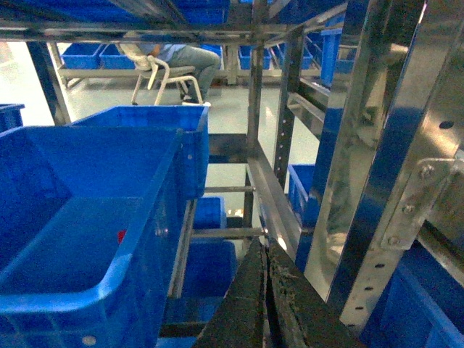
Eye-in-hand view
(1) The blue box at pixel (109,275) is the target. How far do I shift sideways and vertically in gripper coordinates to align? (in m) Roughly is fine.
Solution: 0.11 metres to the left, 0.10 metres down
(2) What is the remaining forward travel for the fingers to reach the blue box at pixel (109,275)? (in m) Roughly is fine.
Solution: 0.08 metres
